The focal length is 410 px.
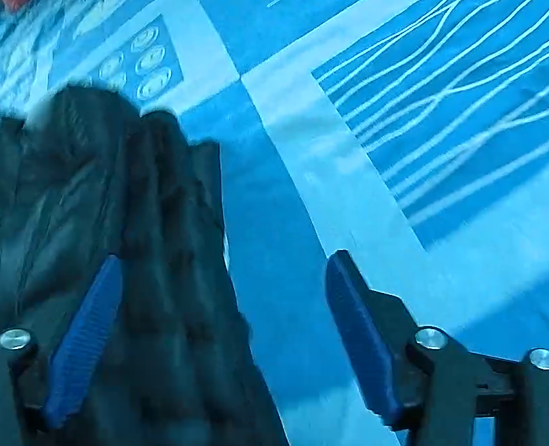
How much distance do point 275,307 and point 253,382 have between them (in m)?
0.04

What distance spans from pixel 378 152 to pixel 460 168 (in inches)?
1.79

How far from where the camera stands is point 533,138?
163 mm

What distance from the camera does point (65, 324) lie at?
77 mm

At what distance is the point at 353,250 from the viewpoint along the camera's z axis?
0.631 feet

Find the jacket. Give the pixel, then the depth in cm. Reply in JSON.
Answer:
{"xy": [92, 206], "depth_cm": 16.3}

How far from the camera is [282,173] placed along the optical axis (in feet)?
0.76

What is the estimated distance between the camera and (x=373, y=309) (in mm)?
89

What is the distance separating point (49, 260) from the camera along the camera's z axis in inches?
5.77

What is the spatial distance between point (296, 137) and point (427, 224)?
96 millimetres

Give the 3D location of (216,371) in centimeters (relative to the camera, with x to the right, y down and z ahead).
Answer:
(-2.1, 5.9, 15.1)

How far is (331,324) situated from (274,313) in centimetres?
3.1

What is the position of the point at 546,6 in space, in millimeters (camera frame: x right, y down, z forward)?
(170, -118, 177)

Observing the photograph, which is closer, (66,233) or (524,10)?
(66,233)

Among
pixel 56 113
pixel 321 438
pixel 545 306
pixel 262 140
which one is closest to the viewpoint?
pixel 545 306

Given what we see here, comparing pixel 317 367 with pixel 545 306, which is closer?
pixel 545 306

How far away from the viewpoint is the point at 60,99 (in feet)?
0.62

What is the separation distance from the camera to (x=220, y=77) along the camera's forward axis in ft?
0.96
